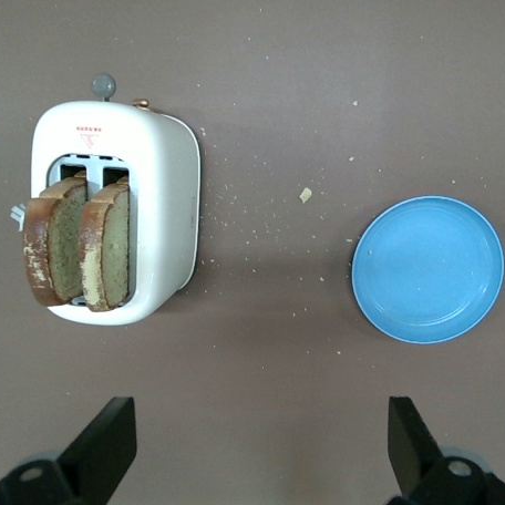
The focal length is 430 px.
Looking down the gripper's axis, the fingertips are behind the slice at x=51, y=219 by 0.192 m.
The left/right gap between the gripper fingers and the slice at x=51, y=219 measures 0.187 m left.
The forward distance from the fingertips along the tool axis to the white two-slot toaster is 0.248 m.
Relative to the jaws, the side-to-side position of the white two-slot toaster is 0.156 m left.
